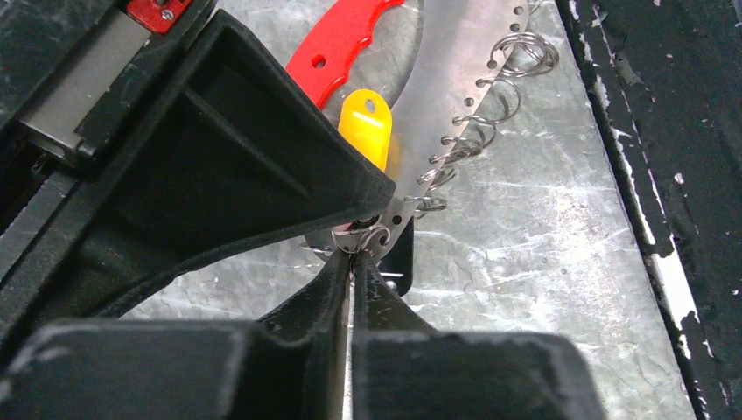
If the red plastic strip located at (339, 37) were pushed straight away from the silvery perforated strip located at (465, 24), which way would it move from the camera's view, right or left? Left.
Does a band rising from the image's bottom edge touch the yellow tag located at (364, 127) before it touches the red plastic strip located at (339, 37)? Yes.
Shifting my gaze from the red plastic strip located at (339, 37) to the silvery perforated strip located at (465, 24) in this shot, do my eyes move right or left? Right.
